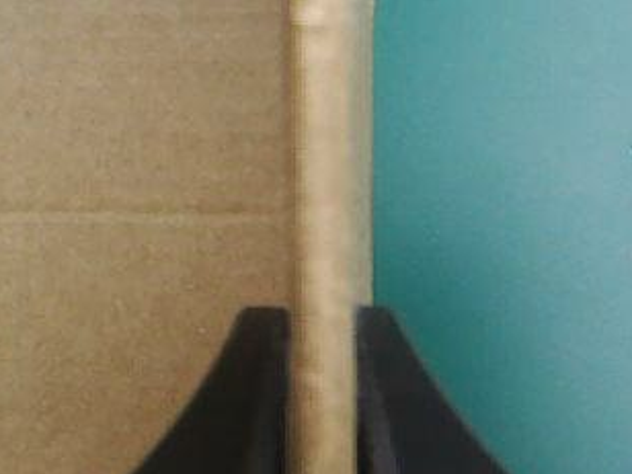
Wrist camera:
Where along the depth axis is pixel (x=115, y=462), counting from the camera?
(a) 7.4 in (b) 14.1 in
a
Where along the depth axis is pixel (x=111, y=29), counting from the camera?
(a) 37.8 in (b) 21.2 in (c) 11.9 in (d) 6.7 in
d
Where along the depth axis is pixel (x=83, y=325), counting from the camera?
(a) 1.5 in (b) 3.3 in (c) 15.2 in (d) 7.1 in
d
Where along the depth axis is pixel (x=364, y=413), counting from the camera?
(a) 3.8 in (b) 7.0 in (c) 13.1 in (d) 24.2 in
a
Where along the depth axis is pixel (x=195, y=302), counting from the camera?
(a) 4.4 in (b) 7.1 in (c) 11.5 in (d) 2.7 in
b
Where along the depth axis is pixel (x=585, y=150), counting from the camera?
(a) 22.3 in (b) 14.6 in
b
